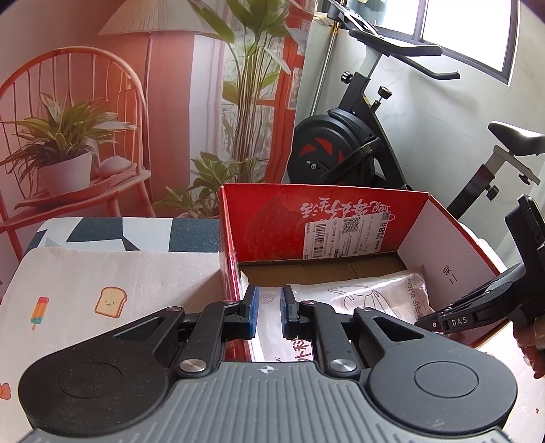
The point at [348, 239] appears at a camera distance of 346 mm.
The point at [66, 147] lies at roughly 407 mm from the camera.
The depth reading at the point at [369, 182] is 966 mm.
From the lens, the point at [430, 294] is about 311 mm away.
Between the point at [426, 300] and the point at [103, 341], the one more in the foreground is the point at [103, 341].
